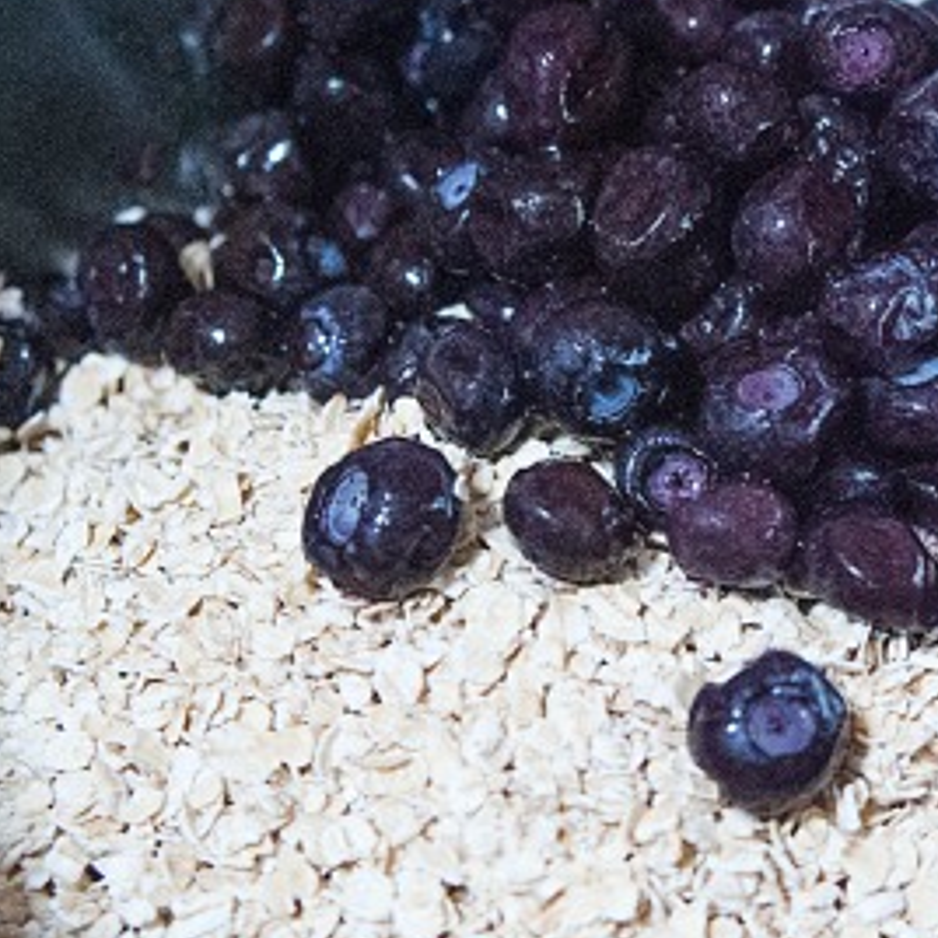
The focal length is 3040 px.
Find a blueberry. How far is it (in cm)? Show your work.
Pixel: (771, 733)
Endpoints: (705, 771), (841, 694)
Apparent size = sqrt((841 - 705)**2 + (771 - 694)**2) = 156 px
Real size ~ 1.4 cm
Depth = focal length * real size / apparent size = 3040 * 1.4 / 156 = 27.3 cm
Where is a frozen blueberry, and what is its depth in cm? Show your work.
Pixel: (383, 519)
Endpoints: (327, 575), (442, 456)
Apparent size = sqrt((442 - 327)**2 + (575 - 456)**2) = 165 px
Real size ~ 1.6 cm
Depth = focal length * real size / apparent size = 3040 * 1.6 / 165 = 29.5 cm
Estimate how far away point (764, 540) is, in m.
0.284
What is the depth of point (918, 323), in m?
0.289
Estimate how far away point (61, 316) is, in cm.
31.7
